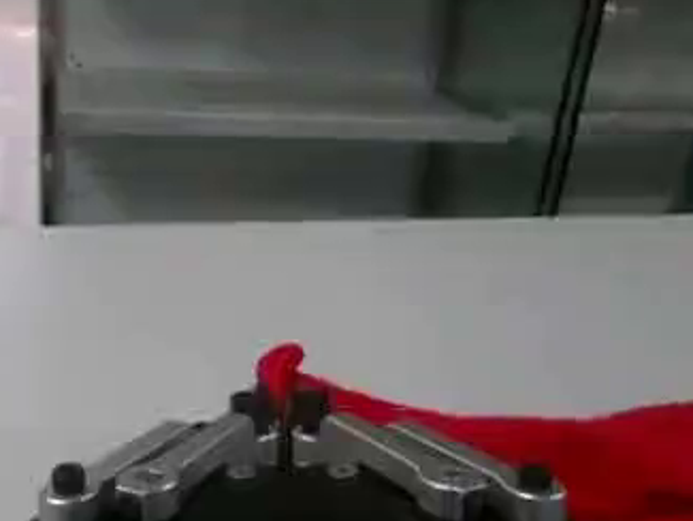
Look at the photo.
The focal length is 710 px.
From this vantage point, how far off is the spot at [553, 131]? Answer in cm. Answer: Maybe 140.6cm.
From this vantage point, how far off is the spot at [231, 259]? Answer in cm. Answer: Maybe 49.6cm.
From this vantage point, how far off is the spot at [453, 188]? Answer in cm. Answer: Maybe 173.8cm.
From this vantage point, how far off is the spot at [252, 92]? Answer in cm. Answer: Maybe 142.0cm.
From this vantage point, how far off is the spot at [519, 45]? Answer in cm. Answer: Maybe 148.5cm.
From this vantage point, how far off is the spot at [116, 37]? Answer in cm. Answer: Maybe 142.3cm.
